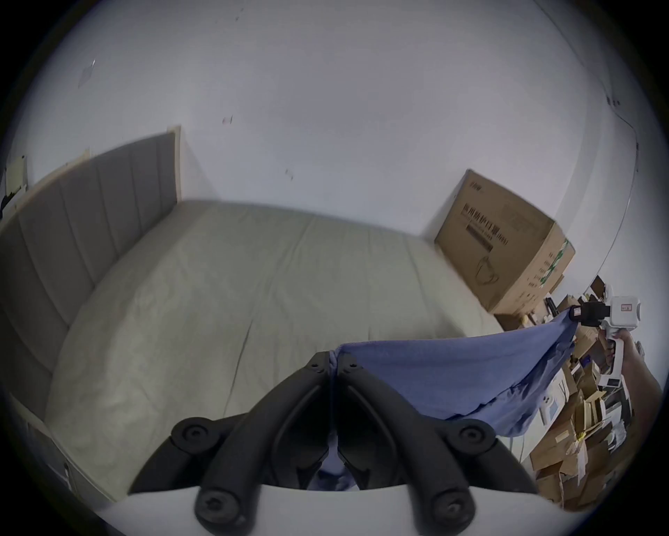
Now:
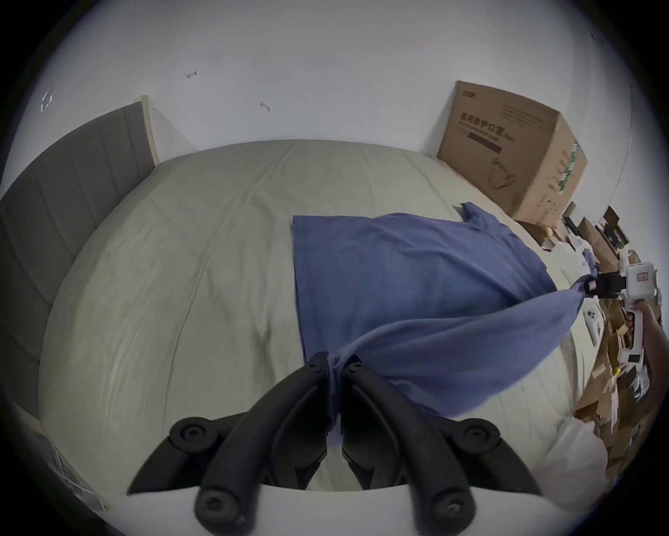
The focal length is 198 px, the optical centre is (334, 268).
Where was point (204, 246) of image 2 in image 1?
[235, 336]
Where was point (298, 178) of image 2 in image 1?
[310, 274]
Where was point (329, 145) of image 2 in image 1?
[340, 226]
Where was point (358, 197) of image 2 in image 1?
[356, 304]
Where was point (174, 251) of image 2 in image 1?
[209, 333]
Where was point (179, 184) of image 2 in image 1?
[204, 245]
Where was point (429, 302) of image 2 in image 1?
hidden
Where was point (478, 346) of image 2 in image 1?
hidden
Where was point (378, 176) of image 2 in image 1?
[377, 276]
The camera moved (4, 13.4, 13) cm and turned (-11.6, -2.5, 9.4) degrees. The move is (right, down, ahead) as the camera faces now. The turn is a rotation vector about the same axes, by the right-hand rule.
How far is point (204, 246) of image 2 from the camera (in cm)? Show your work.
In image 1: (235, 336)
Lens distortion: too large to triangulate
Estimated depth: about 28.1 cm
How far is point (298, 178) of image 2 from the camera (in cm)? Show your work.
In image 1: (310, 274)
Lens distortion: too large to triangulate
Estimated depth: about 46.0 cm
